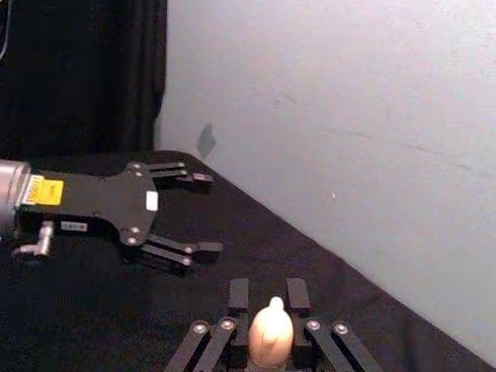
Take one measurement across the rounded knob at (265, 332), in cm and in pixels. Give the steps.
Real size ≈ 1.6 cm
Endpoints: (248, 332), (294, 332)
Size in pixels = 294 − 248 = 46 px
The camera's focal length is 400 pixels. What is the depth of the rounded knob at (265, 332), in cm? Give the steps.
Depth = focal length × real size ÷ size in pixels = 400 × 1.6 ÷ 46 = 13.9 cm
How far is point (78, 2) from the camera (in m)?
0.824
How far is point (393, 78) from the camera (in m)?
0.453
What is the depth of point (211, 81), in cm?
76.5
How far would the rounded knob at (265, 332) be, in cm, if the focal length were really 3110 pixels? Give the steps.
Depth = focal length × real size ÷ size in pixels = 3110 × 1.6 ÷ 46 = 108.2 cm
